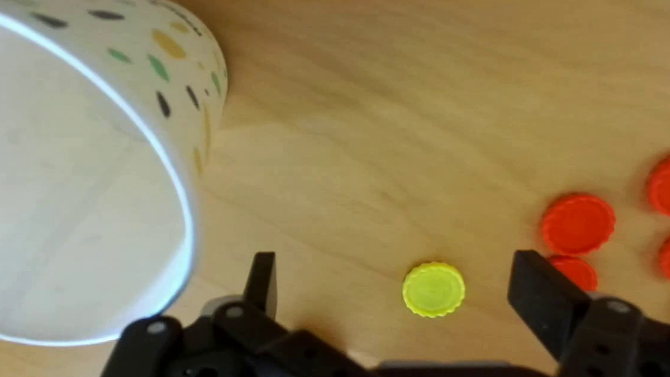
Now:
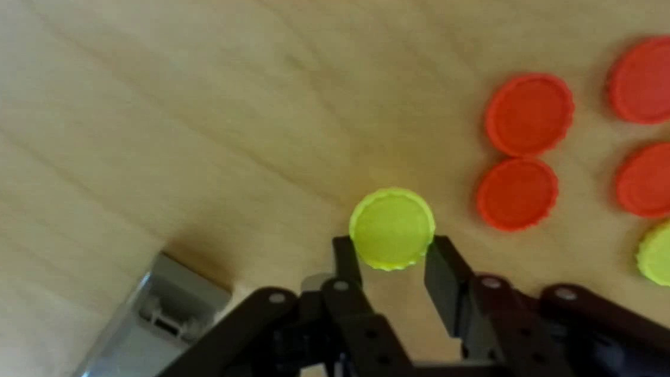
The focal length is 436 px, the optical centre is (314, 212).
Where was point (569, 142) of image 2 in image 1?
[616, 233]
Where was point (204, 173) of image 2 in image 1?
[320, 276]
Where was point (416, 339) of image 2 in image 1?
out of view
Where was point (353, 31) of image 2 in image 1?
[431, 172]
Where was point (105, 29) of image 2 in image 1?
[242, 188]
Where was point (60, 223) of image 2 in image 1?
hidden
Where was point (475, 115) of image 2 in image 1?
[535, 220]
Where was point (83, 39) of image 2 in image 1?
[227, 196]
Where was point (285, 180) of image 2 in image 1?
[382, 276]
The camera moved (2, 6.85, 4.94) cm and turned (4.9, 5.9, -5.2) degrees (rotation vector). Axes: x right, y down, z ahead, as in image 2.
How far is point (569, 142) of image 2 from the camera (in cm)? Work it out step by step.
In image 1: (616, 233)
Lens distortion: small
With the camera's turn undone = (616, 233) rotated by (-4.9, -5.9, 5.2) degrees = (552, 292)
Parallax in y = 292 − 142 = 150 px
Pixels from centre = 292 − 212 = 80 px
Depth = (focal length × move down − pixels from centre × move ahead) / parallax = (436 × 6.85 − 80 × 4.94) / 150 = (2986.6 − 395.2) / 150 = 2591.4 / 150 = 17.3 cm
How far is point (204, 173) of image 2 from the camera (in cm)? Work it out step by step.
In image 1: (320, 276)
Lens distortion: small
With the camera's turn undone = (320, 276) rotated by (-4.9, -5.9, 5.2) degrees = (267, 313)
Parallax in y = 313 − 173 = 140 px
Pixels from centre = 313 − 212 = 101 px
Depth = (focal length × move down − pixels from centre × move ahead) / parallax = (436 × 6.85 − 101 × 4.94) / 140 = (2986.6 − 498.94) / 140 = 2487.66 / 140 = 17.8 cm
